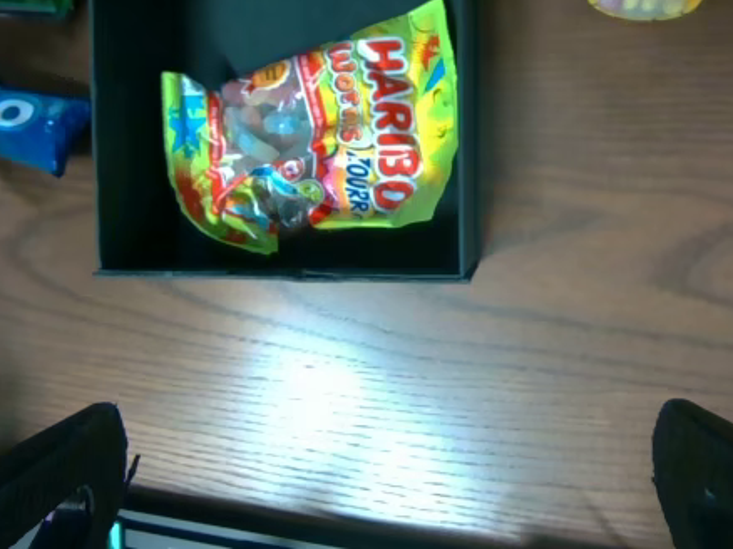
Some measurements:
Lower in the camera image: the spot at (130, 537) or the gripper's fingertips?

the spot at (130, 537)

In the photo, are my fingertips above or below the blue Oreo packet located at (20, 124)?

below

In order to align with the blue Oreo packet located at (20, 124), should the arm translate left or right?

left

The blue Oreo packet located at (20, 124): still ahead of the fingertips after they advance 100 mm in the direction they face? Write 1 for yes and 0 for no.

1

